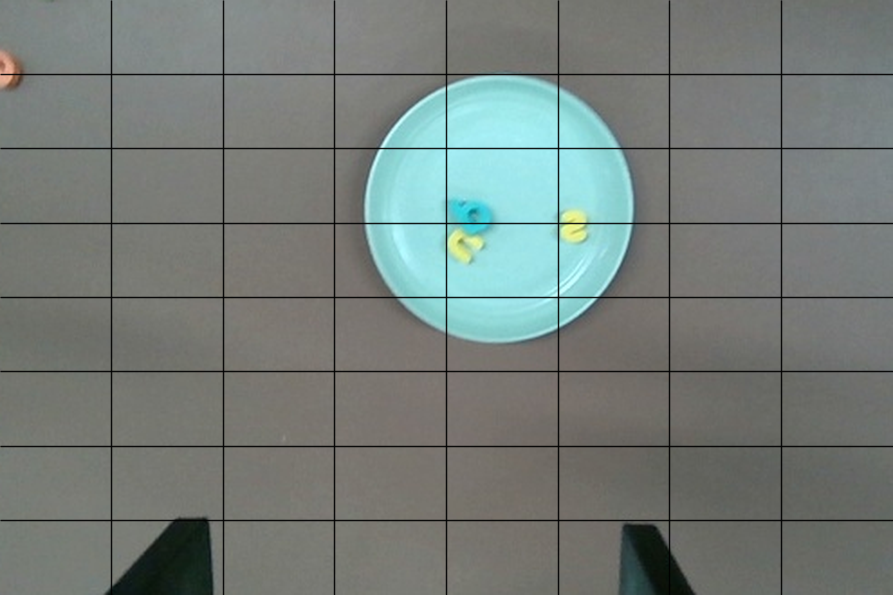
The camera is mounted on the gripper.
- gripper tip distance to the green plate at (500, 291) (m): 0.39
